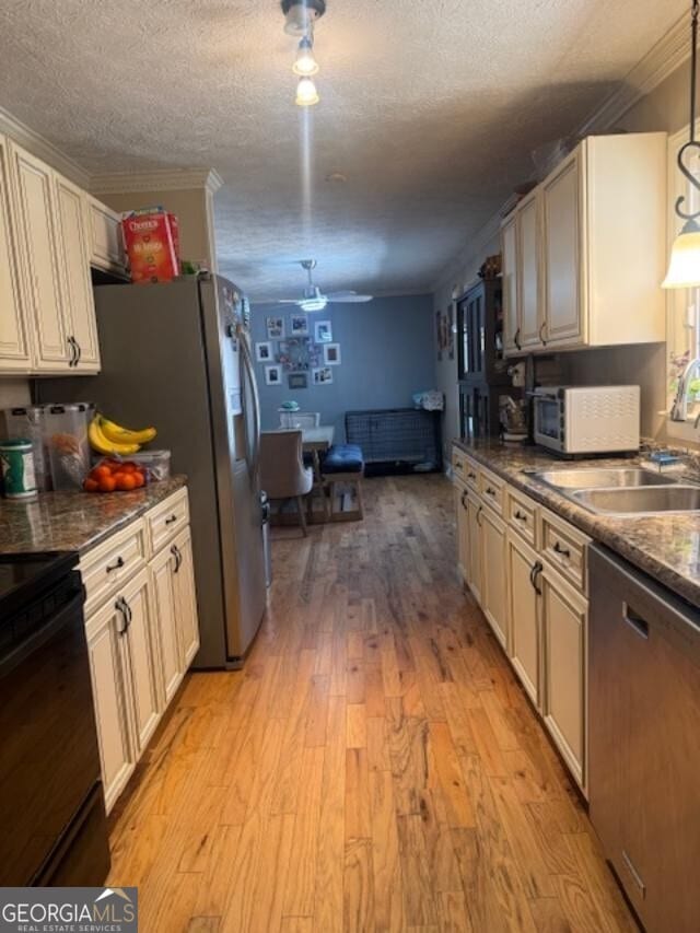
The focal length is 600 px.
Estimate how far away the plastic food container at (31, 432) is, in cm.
242.6
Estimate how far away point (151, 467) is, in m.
2.523
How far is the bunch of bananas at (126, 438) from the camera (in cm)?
258.2
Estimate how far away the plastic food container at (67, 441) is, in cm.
247.1
